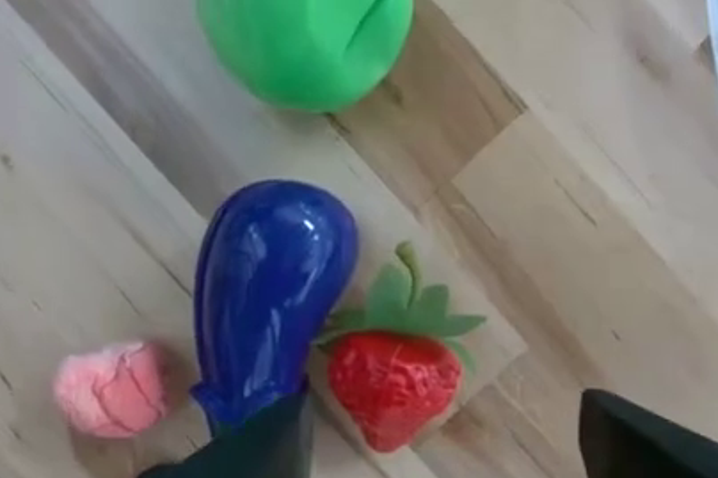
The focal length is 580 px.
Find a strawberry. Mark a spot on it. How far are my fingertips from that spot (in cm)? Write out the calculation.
Where the fingertips would meet: pixel (453, 417), depth ≈ 10.9 cm
Strawberry: pixel (397, 356), depth ≈ 14.3 cm
Forward = object depth - fingertip depth = 14.3 - 10.9 = 3.4 cm
Right of the fingertips ≈ -1.1 cm
Down from the fingertips ≈ -0.9 cm
Straight-line distance = √(forward² + right² + down²) = √(3.4² + (-1.1)² + (-0.9)²) = 3.7 cm
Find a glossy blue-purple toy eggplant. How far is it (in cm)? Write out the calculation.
Pixel: (278, 253)
Edge pixels: (208, 419), (308, 186)
Span in the image = √((308 - 208)² + (419 - 186)²) = 254 px
Physical span ≈ 6.2 cm
Depth = focal length · physical span / span in the image = 580 · 6.2 / 254 = 14.2 cm
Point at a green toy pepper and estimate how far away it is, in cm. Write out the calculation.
Pixel: (310, 47)
Edge pixels: (215, 53), (398, 53)
Span in the image = 398 - 215 = 183 px
Physical span ≈ 4.2 cm
Depth = focal length · physical span / span in the image = 580 · 4.2 / 183 = 13.3 cm
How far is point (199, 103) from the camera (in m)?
0.160
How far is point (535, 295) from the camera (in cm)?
16.0
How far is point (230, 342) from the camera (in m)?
0.140
